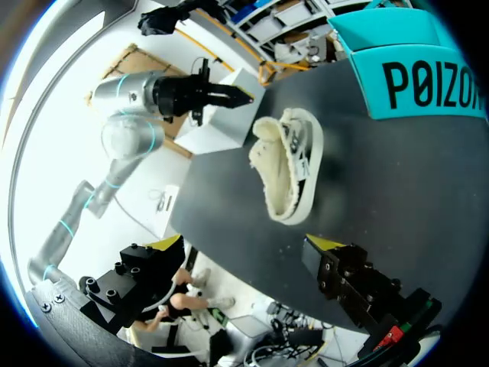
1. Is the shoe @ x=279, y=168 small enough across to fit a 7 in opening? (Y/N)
Y
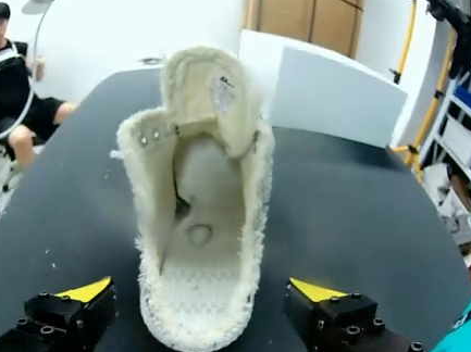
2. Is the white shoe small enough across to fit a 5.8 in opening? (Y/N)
Y
